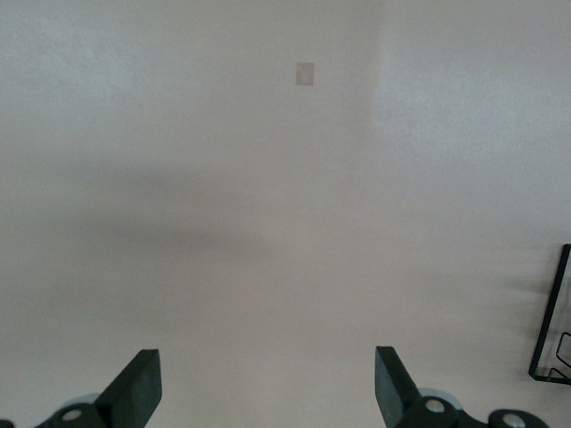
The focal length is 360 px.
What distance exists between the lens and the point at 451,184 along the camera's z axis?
51.8cm

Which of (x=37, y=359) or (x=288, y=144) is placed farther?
(x=37, y=359)

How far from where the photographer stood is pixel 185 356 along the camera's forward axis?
59.4cm

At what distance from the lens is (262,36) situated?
488 mm

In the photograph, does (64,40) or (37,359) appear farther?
(37,359)

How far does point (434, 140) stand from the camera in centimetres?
50.6

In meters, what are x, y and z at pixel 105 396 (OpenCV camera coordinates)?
(-0.058, 0.059, 0.116)

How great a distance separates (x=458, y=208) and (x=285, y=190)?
0.836 ft

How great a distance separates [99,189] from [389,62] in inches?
17.82

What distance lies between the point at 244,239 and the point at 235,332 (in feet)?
0.516

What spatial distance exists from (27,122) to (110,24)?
0.185 m

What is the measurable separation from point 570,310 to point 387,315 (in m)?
0.282

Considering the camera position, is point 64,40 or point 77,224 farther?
point 77,224

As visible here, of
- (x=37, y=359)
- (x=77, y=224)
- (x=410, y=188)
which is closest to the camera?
(x=410, y=188)

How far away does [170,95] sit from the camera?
1.673 ft

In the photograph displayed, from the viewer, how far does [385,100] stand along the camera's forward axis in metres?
0.498

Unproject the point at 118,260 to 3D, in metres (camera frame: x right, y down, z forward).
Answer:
(-0.258, 0.073, 0.564)

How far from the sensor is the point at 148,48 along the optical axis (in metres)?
0.499

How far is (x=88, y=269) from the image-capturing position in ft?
1.869

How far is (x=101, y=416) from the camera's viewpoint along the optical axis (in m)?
0.111

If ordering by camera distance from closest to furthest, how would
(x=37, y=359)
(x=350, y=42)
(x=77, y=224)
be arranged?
1. (x=350, y=42)
2. (x=77, y=224)
3. (x=37, y=359)

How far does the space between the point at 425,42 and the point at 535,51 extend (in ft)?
0.485

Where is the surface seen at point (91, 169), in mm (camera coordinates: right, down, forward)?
(-285, -65, 537)
